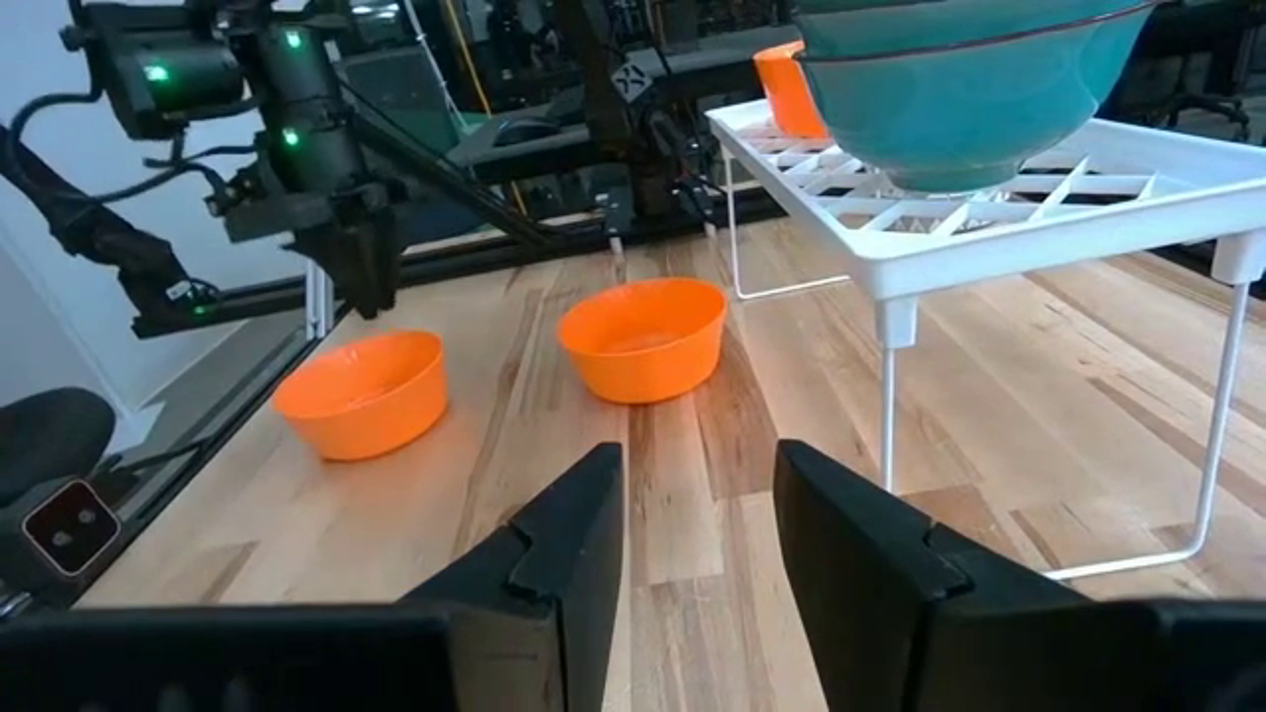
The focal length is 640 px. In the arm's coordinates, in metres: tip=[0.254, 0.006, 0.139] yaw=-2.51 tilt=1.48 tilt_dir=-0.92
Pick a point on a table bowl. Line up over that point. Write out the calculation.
Table bowl: at (942, 111)
Where the gripper would land: below the image
Error right in the image ~ 0.093 m
Error up in the image ~ 0.130 m
Image right, in the arm's axes = (cos(yaw), sin(yaw)) = (cos(-2.51), sin(-2.51)) = (-0.807, -0.590)
Image up, in the arm's axes = (-sin(yaw), cos(yaw)) = (0.590, -0.807)
Move = error right * image right + error up * image up = 0.093 * (-0.807, -0.590) + 0.130 * (0.590, -0.807) = (0.002, -0.160) m
New position = tip + move = (0.254, 0.006) + (0.002, -0.160) = (0.256, -0.154) m
Length of the move = sqrt(0.002**2 + (-0.160)**2) = 0.160 m
Lined up before the move (within 0.02 m)? 0.160 >= 0.02, so no
